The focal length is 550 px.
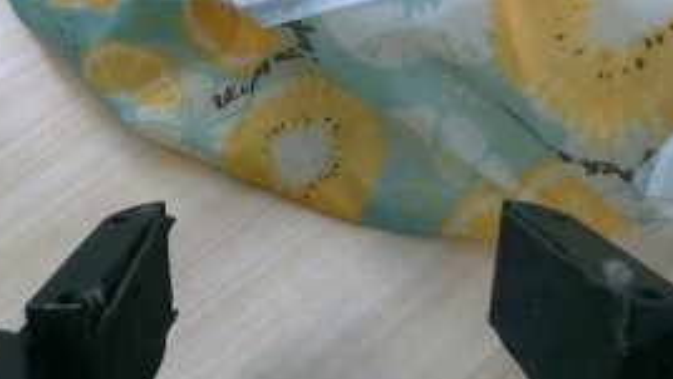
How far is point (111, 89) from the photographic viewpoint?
16.1cm

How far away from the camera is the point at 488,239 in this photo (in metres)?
0.160

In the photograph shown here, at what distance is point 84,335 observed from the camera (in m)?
0.065

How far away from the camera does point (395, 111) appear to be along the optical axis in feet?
0.455

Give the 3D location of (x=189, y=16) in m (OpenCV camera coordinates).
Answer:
(-0.043, -0.050, 0.156)

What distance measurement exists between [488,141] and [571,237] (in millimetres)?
55

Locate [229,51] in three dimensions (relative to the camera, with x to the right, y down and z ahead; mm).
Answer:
(-34, -43, 170)

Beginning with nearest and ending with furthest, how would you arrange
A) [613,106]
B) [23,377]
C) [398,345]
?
[23,377]
[613,106]
[398,345]

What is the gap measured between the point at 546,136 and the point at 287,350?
0.086 meters

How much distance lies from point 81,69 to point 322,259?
0.094m

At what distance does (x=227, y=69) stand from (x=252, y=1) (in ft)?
0.129

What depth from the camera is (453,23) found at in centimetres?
11.9

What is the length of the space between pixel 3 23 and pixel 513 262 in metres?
0.212

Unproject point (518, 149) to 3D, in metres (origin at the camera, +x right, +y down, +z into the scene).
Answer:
(0.044, -0.010, 0.136)

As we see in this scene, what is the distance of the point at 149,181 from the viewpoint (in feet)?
0.563

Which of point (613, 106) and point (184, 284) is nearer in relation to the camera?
point (613, 106)

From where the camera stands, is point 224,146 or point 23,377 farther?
point 224,146

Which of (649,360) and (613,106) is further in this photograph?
(613,106)

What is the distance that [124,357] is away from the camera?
0.245 feet

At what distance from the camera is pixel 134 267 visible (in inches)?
3.15

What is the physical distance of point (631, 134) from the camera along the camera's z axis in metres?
0.111

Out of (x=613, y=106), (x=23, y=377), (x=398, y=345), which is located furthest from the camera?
(x=398, y=345)

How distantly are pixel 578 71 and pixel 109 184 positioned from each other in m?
0.136
